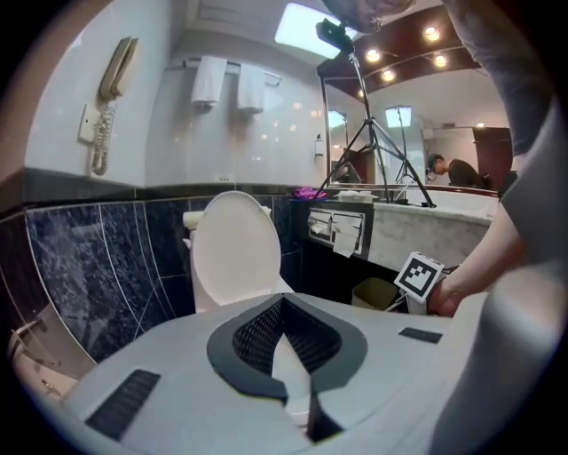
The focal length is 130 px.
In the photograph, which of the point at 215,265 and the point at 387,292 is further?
the point at 387,292

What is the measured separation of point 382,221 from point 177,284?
3.309 feet

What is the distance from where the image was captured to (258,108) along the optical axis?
1.829 feet

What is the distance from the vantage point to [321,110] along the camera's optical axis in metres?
0.865

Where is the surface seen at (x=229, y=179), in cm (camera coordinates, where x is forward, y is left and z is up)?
(66.6, 26.9, 24.4)

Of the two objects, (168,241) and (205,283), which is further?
(168,241)

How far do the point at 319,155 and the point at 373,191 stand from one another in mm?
477

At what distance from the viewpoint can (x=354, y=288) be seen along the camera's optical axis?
2.183ft

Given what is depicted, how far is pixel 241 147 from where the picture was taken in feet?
2.167

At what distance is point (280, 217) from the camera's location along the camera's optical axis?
854 mm

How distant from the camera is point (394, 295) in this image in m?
0.595

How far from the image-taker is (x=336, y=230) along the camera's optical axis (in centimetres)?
57.5

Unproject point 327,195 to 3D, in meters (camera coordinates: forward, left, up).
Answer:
(1.014, -0.376, 0.246)

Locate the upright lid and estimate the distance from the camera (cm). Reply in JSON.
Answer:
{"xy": [232, 250], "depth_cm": 51.0}

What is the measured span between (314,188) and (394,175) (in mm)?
1141

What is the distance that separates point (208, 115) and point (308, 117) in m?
0.688

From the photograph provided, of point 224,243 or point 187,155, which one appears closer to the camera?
point 224,243

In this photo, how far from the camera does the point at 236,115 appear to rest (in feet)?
1.982
